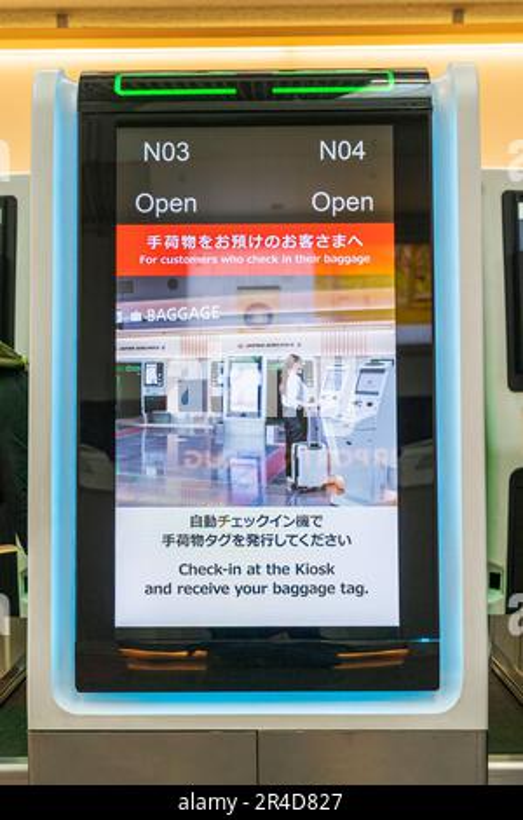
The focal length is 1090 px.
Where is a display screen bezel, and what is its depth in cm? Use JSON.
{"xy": [103, 416], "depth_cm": 153.3}
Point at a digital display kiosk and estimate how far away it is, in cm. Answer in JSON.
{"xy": [257, 386], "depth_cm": 153.1}
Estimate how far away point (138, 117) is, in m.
1.530
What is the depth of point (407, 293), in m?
1.522
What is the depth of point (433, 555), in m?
1.522
